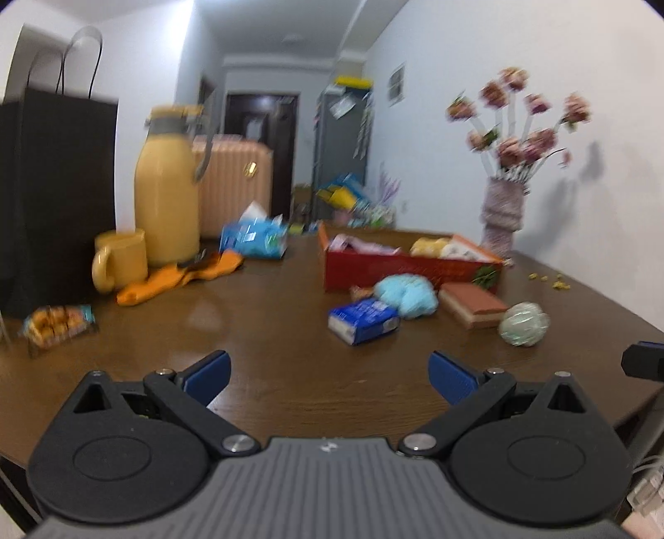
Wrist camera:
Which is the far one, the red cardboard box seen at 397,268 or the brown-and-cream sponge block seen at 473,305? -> The red cardboard box
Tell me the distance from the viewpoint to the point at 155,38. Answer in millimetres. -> 1951 mm
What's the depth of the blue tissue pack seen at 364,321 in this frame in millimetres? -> 353 mm
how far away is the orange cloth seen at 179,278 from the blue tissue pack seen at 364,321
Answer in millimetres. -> 314 mm
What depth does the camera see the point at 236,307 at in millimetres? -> 412 mm
